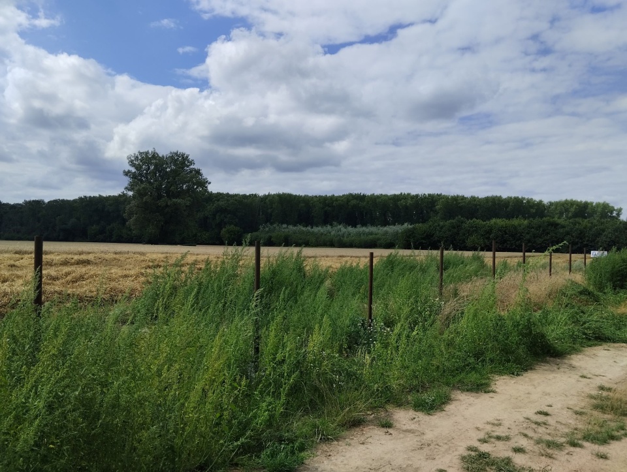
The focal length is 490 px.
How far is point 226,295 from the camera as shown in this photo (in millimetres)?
9000

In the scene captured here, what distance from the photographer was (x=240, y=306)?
8438mm

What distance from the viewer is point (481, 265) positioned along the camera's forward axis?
18.6 meters

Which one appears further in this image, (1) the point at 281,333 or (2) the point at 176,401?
(1) the point at 281,333

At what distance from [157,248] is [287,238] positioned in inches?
713

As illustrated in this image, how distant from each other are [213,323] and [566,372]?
5.50 metres

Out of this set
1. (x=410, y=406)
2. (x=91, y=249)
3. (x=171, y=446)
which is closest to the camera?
(x=171, y=446)

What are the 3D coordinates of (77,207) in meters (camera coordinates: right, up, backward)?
(-29.88, 3.55, -62.09)

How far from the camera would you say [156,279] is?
332 inches

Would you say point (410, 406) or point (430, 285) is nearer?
point (410, 406)

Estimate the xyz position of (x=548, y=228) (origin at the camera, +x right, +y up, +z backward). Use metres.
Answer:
(23.43, 0.78, -48.97)

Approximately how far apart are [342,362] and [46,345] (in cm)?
385

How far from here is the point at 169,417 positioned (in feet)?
13.1

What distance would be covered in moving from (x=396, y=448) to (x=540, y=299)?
9.69 m

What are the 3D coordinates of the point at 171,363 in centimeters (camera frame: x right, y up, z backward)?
(-130, -117, -449)

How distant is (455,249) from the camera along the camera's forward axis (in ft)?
165

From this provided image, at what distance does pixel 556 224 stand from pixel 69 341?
172 ft

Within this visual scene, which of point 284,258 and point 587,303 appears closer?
point 284,258

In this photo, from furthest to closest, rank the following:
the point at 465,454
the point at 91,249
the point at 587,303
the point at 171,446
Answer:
the point at 91,249, the point at 587,303, the point at 465,454, the point at 171,446

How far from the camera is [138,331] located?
16.6 ft

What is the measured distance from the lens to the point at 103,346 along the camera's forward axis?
4090 mm

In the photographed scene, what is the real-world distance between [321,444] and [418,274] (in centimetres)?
789

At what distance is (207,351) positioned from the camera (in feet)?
16.6
